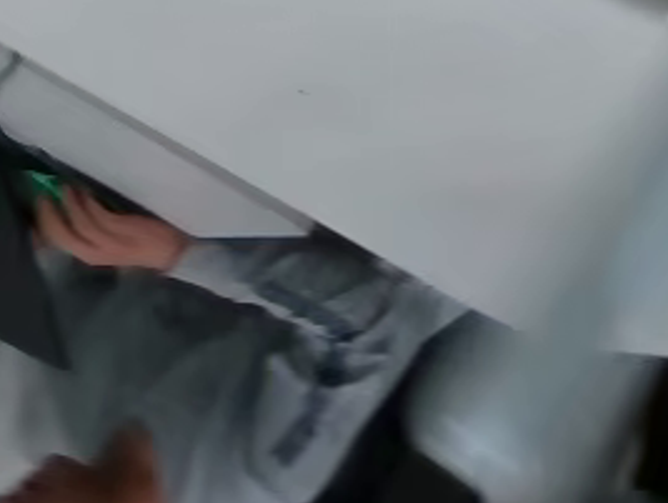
Q1. Which of these two is further from the camera: the spot at pixel (253, 284), the spot at pixel (426, 123)?
A1. Comparing the spot at pixel (253, 284) with the spot at pixel (426, 123), the object at greater depth is the spot at pixel (253, 284).

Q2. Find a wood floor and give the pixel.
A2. The camera can't see the wood floor from here.

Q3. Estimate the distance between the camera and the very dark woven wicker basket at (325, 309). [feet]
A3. I can't see the very dark woven wicker basket here.

